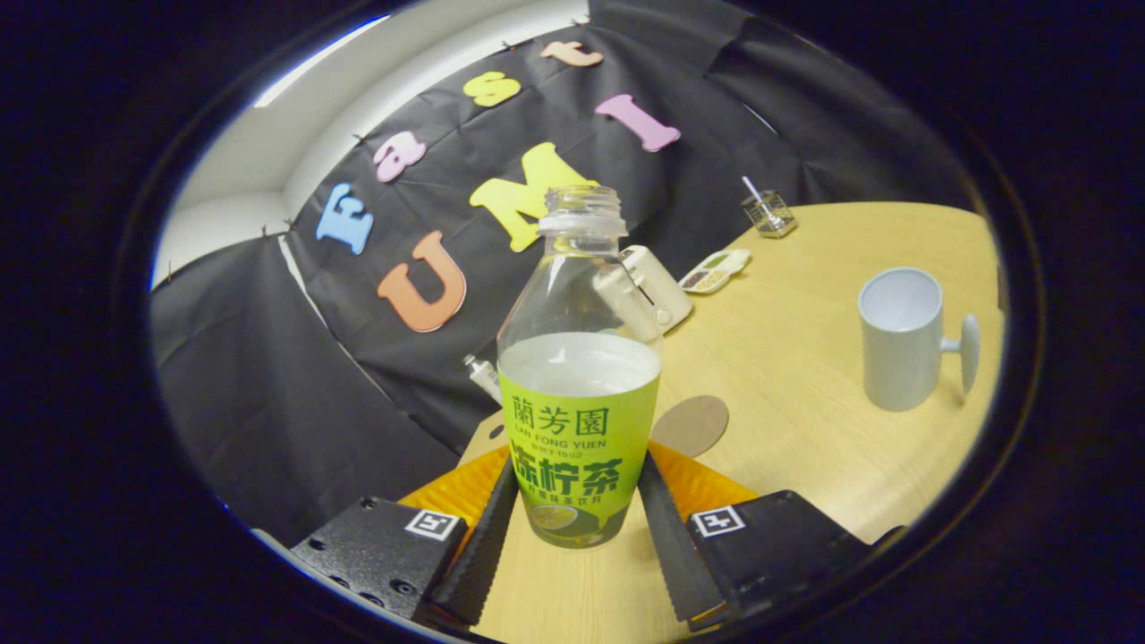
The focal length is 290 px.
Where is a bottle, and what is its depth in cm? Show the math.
Position in the image: (578, 338)
Edge pixels: (498, 366), (660, 366)
Span in pixels = 660 - 498 = 162 px
Physical span: about 5.6 cm
Distance = focal length * physical span / span in pixels = 290 * 5.6 / 162 = 10.0 cm
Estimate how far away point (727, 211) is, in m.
0.732
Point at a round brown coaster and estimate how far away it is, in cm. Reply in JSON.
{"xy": [690, 427], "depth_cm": 28.9}
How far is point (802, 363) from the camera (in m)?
0.239
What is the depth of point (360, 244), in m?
0.768
